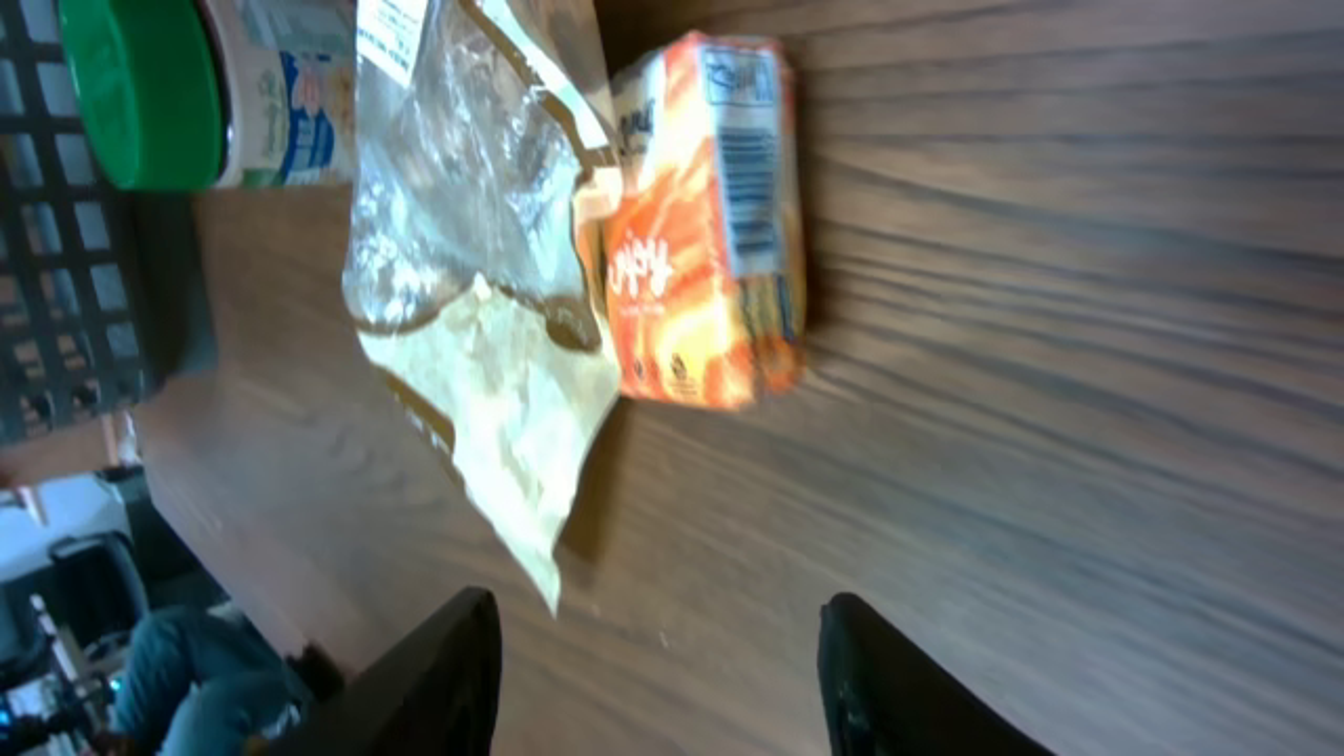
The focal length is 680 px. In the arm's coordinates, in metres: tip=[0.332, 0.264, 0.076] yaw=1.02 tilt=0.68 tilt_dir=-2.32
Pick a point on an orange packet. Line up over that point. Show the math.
Orange packet: pixel (698, 253)
Going straight down, the gripper lands at: (896, 441)
Gap right in the picture: about -0.034 m
Gap up in the picture: about 0.044 m
Picture right, in the arm's axes = (cos(yaw), sin(yaw)) = (cos(1.02), sin(1.02)) = (0.523, 0.852)
Picture up, in the arm's axes = (-sin(yaw), cos(yaw)) = (-0.852, 0.523)
Move = gap right * picture right + gap up * picture up = -0.034 * (0.523, 0.852) + 0.044 * (-0.852, 0.523) = (-0.055, -0.006) m
Goal = tip + move = (0.332, 0.264) + (-0.055, -0.006) = (0.277, 0.258) m
Length of the move = sqrt((-0.055)^2 + (-0.006)^2) = 0.055 m
Already lined up (within 0.02 m)? 0.055 >= 0.02, so no
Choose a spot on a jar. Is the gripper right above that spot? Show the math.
Jar: pixel (213, 76)
Going straight down, the gripper lands at: (896, 441)
Gap right in the picture: about -0.198 m
Gap up in the picture: about 0.087 m
Picture right, in the arm's axes = (cos(yaw), sin(yaw)) = (cos(1.02), sin(1.02)) = (0.523, 0.852)
Picture up, in the arm's axes = (-sin(yaw), cos(yaw)) = (-0.852, 0.523)
Move = gap right * picture right + gap up * picture up = -0.198 * (0.523, 0.852) + 0.087 * (-0.852, 0.523) = (-0.178, -0.123) m
Goal = tip + move = (0.332, 0.264) + (-0.178, -0.123) = (0.154, 0.141) m
Length of the move = sqrt((-0.178)^2 + (-0.123)^2) = 0.216 m
Lined up (within 0.02 m)? 0.216 >= 0.02, so no
